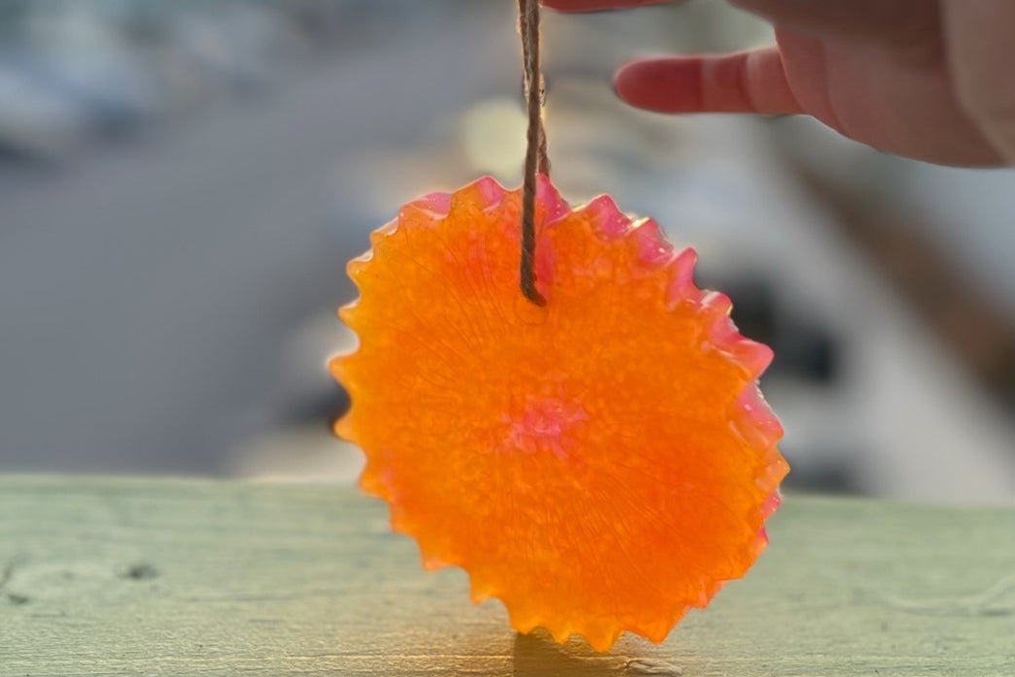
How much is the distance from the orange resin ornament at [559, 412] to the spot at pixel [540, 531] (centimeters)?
Approximately 2.0 cm
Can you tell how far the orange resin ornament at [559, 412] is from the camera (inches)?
Approximately 12.2 in
